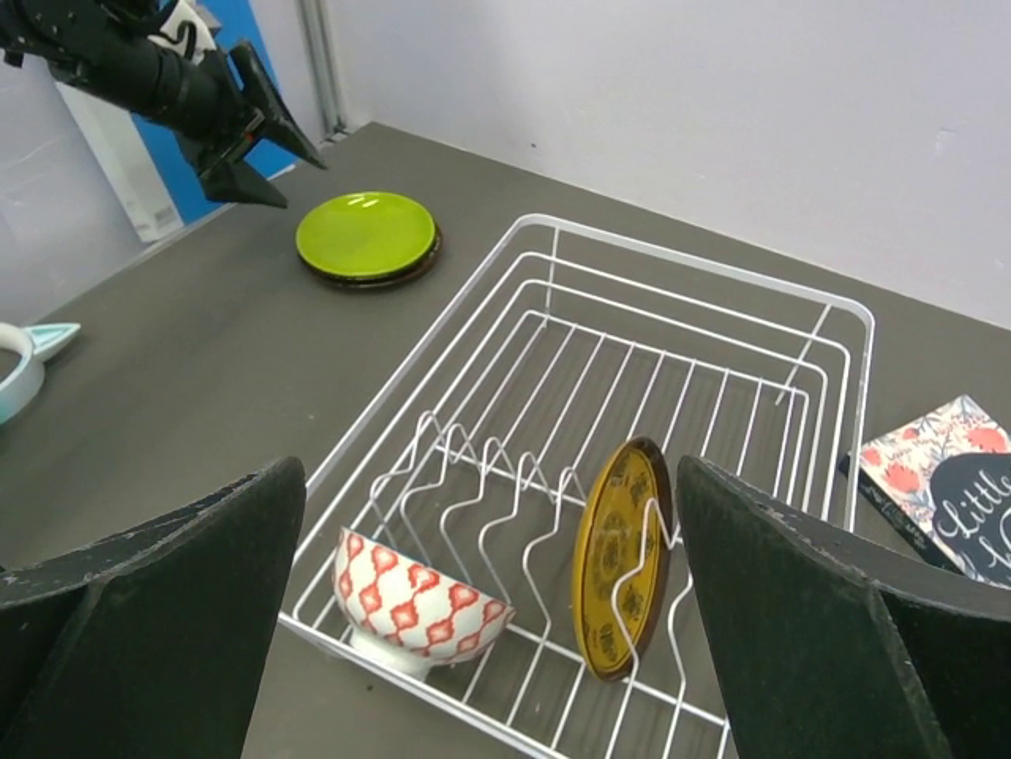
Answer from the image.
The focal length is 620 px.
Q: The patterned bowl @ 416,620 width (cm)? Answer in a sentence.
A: The true width of the patterned bowl @ 416,620 is 9.0 cm.
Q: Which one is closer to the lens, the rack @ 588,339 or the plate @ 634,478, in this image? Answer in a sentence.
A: The rack @ 588,339 and the plate @ 634,478 differ in depth, and the closer of them is the plate.
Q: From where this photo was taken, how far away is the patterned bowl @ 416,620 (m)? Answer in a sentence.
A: The distance between the lens and the patterned bowl @ 416,620 is 0.319 m.
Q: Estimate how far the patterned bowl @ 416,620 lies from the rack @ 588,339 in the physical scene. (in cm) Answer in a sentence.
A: Taking depth into account, the rack @ 588,339 and the patterned bowl @ 416,620 are 37.0 cm apart.
